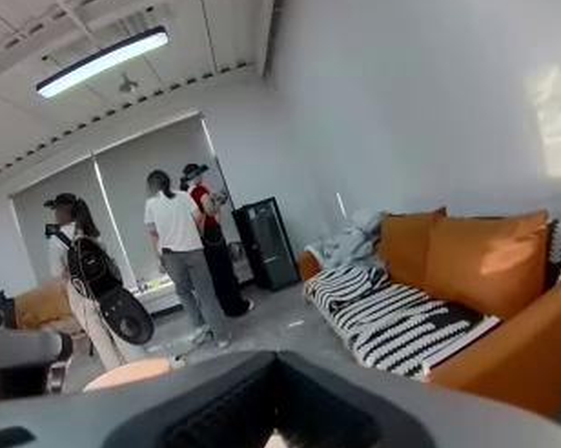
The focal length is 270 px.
So how far is pixel <527, 279> from pixel <266, 306>, in centimetres? Return JSON. -> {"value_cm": 223}
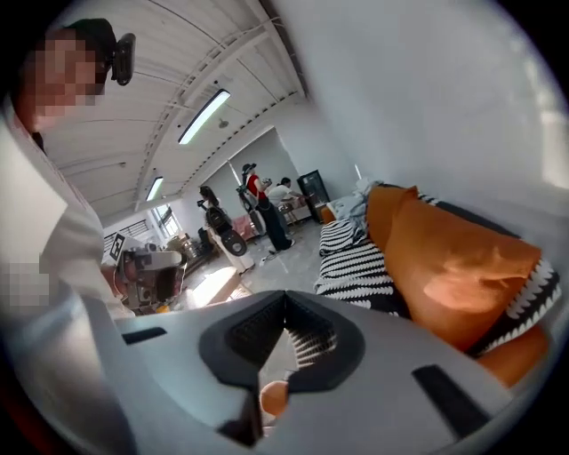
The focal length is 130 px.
So how far is pixel <168, 154> from pixel <169, 230>, in centimetres? Return JSON. -> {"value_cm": 295}
